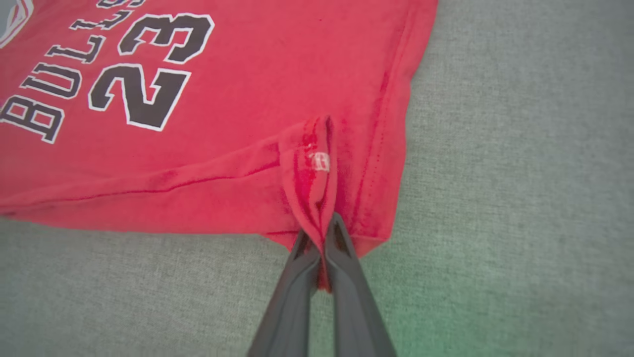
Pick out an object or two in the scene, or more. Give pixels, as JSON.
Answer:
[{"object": "tiny white label", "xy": [319, 161]}]

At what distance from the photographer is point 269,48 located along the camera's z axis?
0.504 ft

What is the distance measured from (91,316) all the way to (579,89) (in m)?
0.300

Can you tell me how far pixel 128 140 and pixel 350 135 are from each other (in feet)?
0.444

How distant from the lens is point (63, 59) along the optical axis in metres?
0.182

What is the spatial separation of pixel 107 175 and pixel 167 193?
49 millimetres

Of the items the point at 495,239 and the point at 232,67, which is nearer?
the point at 495,239

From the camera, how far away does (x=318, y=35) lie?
0.150 m

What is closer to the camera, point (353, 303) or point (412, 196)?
point (353, 303)

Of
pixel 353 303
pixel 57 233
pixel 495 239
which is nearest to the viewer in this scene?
pixel 353 303

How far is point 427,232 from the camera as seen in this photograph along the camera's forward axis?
115mm

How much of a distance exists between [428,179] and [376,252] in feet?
0.148

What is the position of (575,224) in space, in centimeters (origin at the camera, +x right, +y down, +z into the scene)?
(11.9, 2.1, 10.7)

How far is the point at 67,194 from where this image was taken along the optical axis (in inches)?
5.33

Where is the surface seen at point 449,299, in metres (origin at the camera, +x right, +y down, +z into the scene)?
(0.059, 0.053, 0.106)

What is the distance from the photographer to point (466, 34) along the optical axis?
5.84 inches

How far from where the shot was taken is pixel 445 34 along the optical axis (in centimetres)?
15.0

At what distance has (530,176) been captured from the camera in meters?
0.116
